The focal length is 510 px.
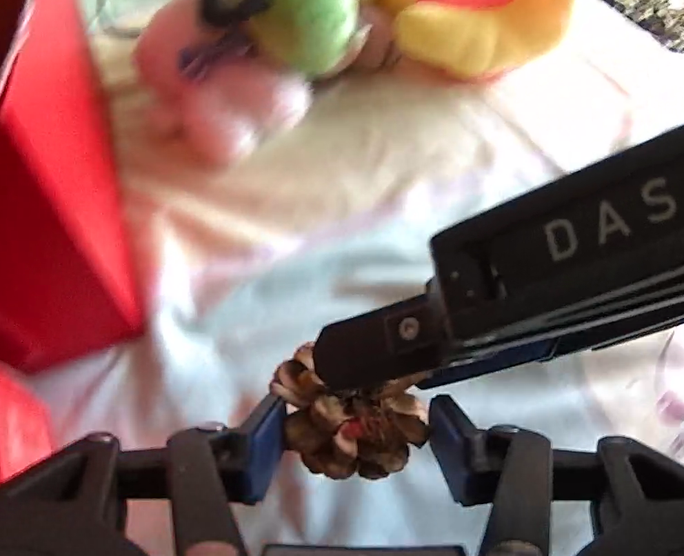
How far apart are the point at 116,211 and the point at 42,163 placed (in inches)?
4.16

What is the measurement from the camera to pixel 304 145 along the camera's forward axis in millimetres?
286

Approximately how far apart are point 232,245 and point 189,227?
27mm

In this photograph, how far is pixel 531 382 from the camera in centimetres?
20.4

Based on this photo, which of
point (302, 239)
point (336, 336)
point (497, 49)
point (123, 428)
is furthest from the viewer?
point (497, 49)

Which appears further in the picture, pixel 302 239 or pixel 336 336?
pixel 302 239

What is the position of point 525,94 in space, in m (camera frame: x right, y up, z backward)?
(0.121, 0.122, -0.311)

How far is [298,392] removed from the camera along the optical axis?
0.140m

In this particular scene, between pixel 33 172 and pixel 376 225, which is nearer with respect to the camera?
pixel 33 172

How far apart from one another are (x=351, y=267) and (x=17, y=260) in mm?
146

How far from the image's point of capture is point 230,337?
0.220 metres

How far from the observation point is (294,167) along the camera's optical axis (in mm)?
276

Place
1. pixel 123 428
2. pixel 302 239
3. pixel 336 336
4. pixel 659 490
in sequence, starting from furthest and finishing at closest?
pixel 302 239
pixel 123 428
pixel 336 336
pixel 659 490

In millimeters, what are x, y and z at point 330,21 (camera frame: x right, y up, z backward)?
(-7, 130, -238)

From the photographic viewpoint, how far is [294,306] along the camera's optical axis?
0.228m

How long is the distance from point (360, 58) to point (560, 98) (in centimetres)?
13.7

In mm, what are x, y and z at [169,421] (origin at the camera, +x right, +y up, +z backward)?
(-72, -59, -199)

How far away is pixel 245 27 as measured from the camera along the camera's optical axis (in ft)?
0.850

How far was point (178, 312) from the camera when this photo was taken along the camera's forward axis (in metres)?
0.225

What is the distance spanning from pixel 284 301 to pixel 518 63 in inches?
8.51

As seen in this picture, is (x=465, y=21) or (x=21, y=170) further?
(x=465, y=21)

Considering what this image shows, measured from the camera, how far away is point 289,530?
17.6 cm

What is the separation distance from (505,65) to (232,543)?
12.34 inches
